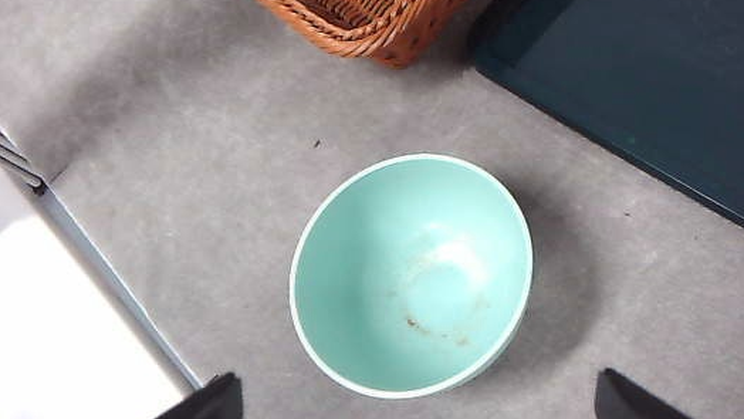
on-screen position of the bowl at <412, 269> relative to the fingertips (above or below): Above.
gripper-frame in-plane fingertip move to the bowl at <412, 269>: Left by 0.4 centimeters, then down by 7.3 centimeters.
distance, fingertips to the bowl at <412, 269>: 23.4 centimeters.
